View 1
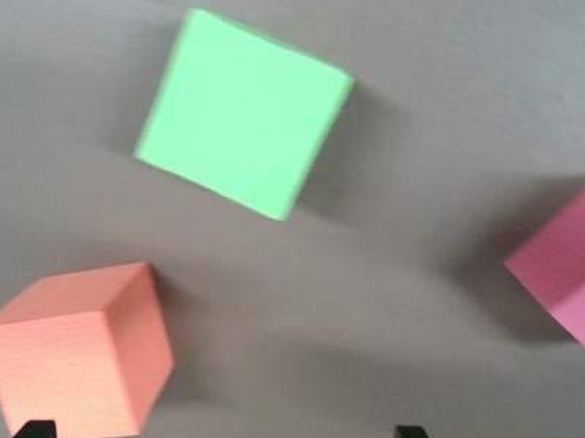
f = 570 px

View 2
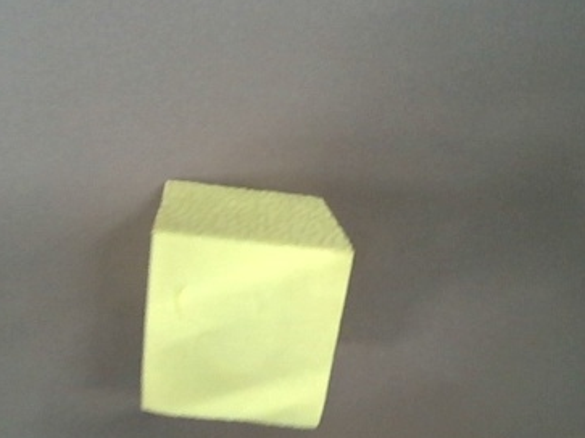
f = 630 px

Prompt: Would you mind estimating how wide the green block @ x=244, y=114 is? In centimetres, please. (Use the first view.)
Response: 6.2 centimetres

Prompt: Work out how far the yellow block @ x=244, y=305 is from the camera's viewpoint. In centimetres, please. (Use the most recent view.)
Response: 18.6 centimetres

